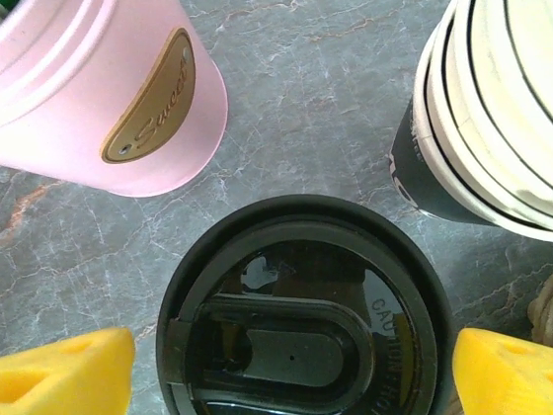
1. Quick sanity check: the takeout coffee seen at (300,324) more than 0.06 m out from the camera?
yes
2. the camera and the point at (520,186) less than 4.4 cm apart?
no
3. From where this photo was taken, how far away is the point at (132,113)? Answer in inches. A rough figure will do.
5 in
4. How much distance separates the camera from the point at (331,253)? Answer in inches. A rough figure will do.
4 in
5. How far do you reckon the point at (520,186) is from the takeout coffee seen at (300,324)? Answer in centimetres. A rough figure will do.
7 cm
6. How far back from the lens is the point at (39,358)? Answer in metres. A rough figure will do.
0.08 m
